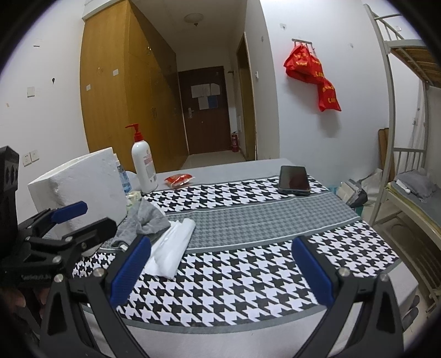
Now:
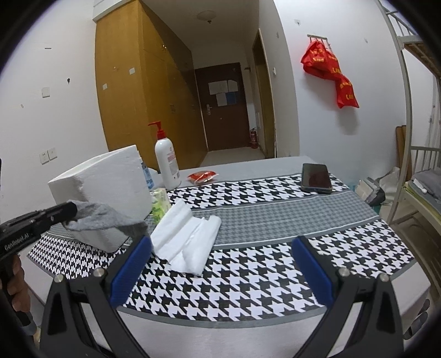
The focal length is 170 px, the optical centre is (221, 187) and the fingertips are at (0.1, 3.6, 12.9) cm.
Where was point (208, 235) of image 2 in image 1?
[181, 238]
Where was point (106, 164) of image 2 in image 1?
[82, 166]
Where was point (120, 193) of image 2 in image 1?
[95, 196]
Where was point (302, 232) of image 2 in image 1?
[278, 235]
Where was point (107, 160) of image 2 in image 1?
[83, 163]
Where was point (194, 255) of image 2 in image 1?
[166, 258]
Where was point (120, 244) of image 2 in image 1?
[96, 248]
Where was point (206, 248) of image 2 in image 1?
[178, 251]
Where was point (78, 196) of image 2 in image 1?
[54, 198]
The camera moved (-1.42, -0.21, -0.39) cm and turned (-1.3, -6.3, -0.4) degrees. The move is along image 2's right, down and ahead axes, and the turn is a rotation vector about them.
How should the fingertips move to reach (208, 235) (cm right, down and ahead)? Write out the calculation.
Same point in image 1: (181, 238)
Lens distortion: small
Corrected for the turn = (181, 238) rotated by (1.3, 6.3, 0.4) degrees = (200, 233)
Parallax in x = 200 - 208 = -8 px, too small to triangulate
Depth by eye ≈ 26.0 cm
Right of the camera ≈ -1.9 cm
Down from the camera ≈ 7.6 cm
From the fingertips = (right, down, depth) - fingertips = (-1.9, 7.6, 26.0) - (0.1, 3.6, 12.9) = (-2.0, 4.0, 13.1) cm
Between the fingers? no
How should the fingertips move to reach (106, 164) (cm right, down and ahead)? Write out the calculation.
Same point in image 1: (82, 166)
Lens distortion: too large to triangulate
Depth by eye ≈ 25.0 cm
Right of the camera ≈ -20.5 cm
Down from the camera ≈ -4.1 cm
From the fingertips = (right, down, depth) - fingertips = (-20.5, -4.1, 25.0) - (0.1, 3.6, 12.9) = (-20.6, -7.7, 12.1) cm
Between the fingers? no
